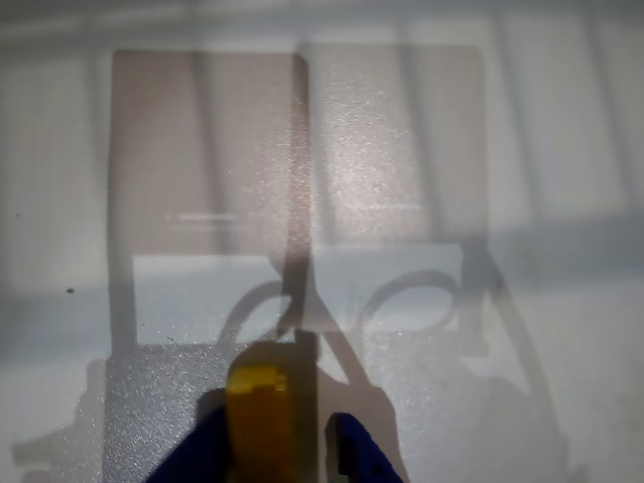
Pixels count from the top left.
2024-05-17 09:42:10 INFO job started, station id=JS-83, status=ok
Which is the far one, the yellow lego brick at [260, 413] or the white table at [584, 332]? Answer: white table
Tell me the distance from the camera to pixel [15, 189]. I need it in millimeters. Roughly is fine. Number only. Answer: 117
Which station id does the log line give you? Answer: The station id is JS-83.
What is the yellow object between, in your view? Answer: The yellow object is between the dark tips of the gripper.
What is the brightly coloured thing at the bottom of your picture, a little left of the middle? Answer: It is a small yellow block.
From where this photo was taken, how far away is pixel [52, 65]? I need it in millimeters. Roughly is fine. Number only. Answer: 119
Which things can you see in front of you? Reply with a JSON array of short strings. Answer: ["yellow block", "dark gripper tips", "pale surface", "shadows"]
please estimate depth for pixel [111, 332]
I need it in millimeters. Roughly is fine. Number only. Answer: 117
